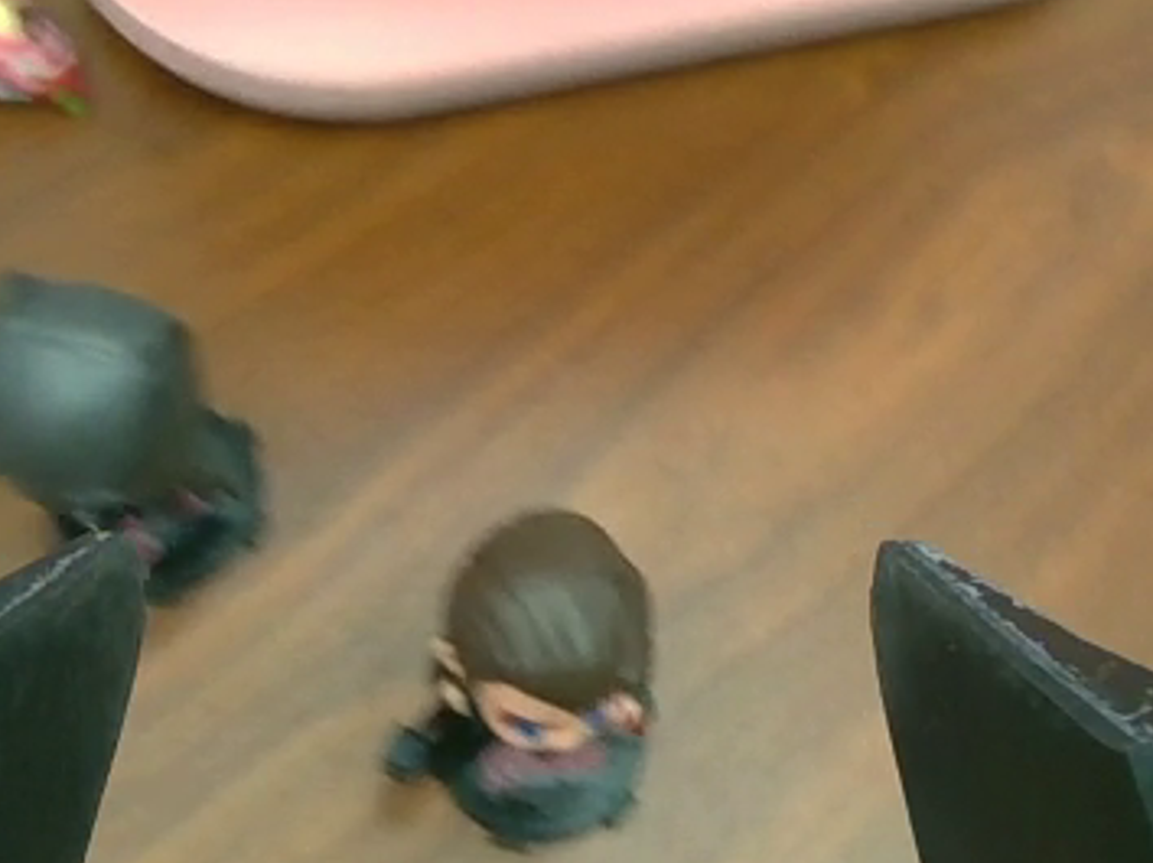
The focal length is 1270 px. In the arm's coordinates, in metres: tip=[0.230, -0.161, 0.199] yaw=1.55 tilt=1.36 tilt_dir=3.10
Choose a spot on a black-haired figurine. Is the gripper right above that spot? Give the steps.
Black-haired figurine: at (92, 418)
Going straight down, the gripper lands at: (442, 827)
Gap right in the picture ≈ -0.075 m
Gap up in the picture ≈ 0.060 m
Picture right, in the arm's axes = (cos(yaw), sin(yaw)) = (cos(1.55), sin(1.55)) = (0.021, 1.000)
Picture up, in the arm's axes = (-sin(yaw), cos(yaw)) = (-1.000, 0.021)
Move = gap right × picture right + gap up × picture up = -0.075 × (0.021, 1.000) + 0.060 × (-1.000, 0.021) = (-0.062, -0.074) m
New position = tip + move = (0.230, -0.161) + (-0.062, -0.074) = (0.168, -0.235) m
Distance to move = √((-0.062)² + (-0.074)²) = 0.097 m
Lined up (within 0.02 m)? 0.097 ≥ 0.02, so no
